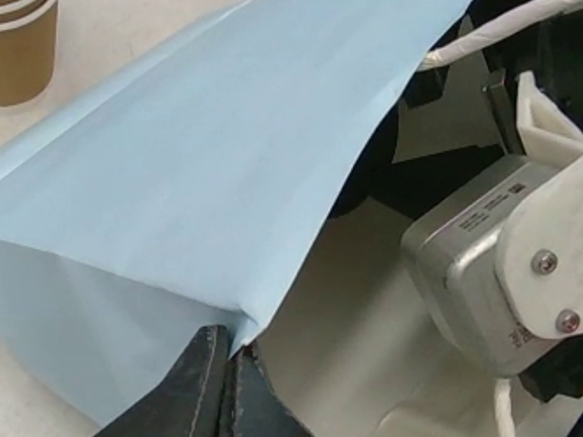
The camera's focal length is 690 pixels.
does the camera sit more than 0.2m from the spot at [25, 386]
Yep

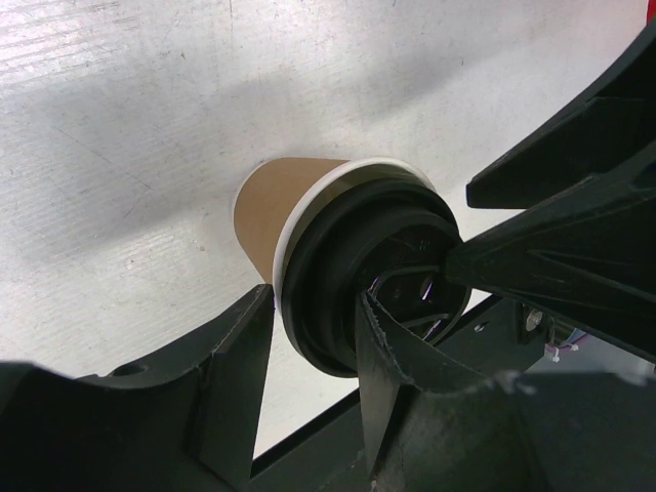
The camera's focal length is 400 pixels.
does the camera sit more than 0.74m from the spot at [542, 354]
Nope

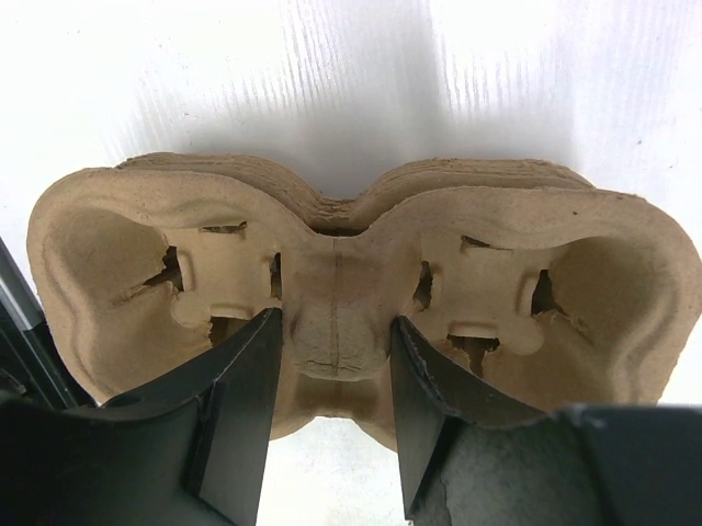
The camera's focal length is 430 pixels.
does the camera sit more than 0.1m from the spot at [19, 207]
Yep

